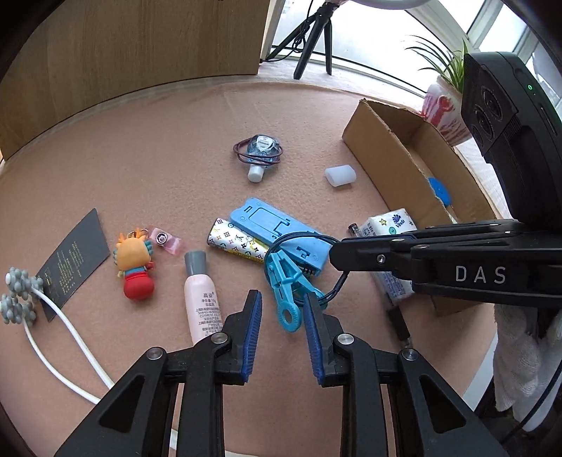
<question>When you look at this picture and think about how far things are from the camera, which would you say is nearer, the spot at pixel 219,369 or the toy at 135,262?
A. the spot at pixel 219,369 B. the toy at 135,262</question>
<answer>A. the spot at pixel 219,369</answer>
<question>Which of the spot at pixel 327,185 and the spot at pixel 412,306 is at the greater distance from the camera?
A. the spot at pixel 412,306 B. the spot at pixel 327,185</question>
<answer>B. the spot at pixel 327,185</answer>
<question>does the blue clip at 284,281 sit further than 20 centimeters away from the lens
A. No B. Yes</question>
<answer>A. No</answer>
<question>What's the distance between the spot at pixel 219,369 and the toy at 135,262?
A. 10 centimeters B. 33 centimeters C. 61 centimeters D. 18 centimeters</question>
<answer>A. 10 centimeters</answer>
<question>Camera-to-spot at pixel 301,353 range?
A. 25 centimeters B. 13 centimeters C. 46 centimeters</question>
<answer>B. 13 centimeters</answer>
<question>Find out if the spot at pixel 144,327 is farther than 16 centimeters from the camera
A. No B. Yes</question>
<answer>A. No</answer>
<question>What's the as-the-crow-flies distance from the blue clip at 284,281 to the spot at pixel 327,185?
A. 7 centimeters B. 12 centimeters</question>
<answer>B. 12 centimeters</answer>
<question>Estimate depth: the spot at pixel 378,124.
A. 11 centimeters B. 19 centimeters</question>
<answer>B. 19 centimeters</answer>
